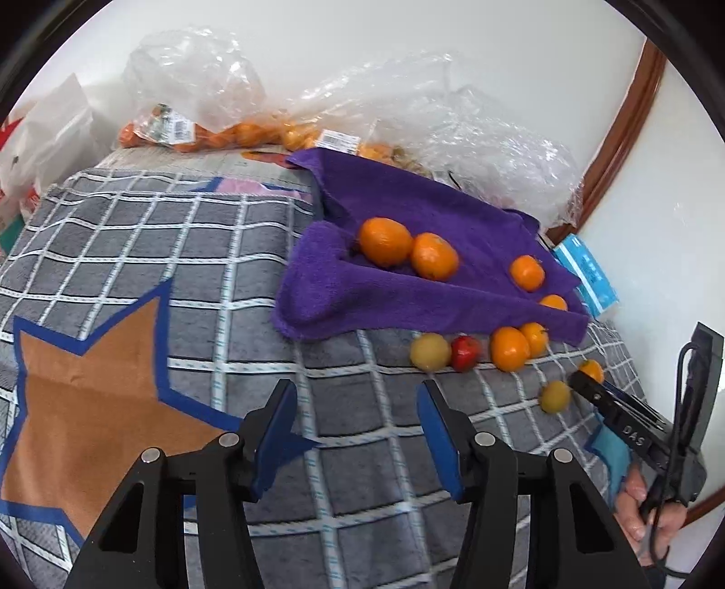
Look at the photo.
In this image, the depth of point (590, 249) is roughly 533 mm.
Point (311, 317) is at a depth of 147 mm.
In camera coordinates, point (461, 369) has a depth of 173 mm.
